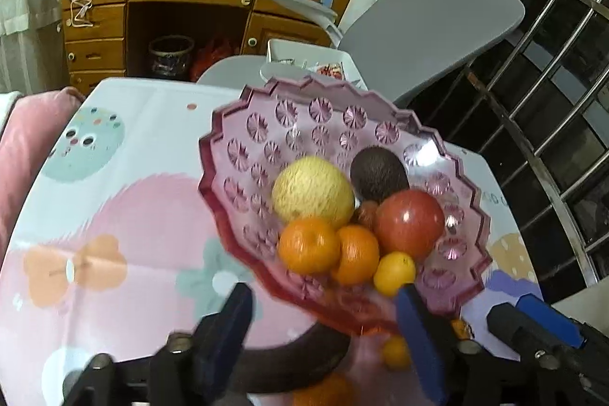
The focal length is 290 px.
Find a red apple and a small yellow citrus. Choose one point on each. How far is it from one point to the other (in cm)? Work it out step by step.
Red apple: at (408, 222), depth: about 21.5 cm
Small yellow citrus: at (394, 272), depth: about 20.1 cm
Difference in the image plane: about 3.8 cm
Depth difference = 21.5 - 20.1 = 1.4 cm
Distance = sqrt(difference in the image plane^2 + depth difference^2) = sqrt(3.8^2 + 1.4^2) = 4.0 cm
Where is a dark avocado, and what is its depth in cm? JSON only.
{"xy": [379, 173], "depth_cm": 26.8}
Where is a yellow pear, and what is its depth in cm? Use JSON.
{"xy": [312, 192], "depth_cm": 20.5}
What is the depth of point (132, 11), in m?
0.721
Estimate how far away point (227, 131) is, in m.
0.223
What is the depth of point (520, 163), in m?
0.519
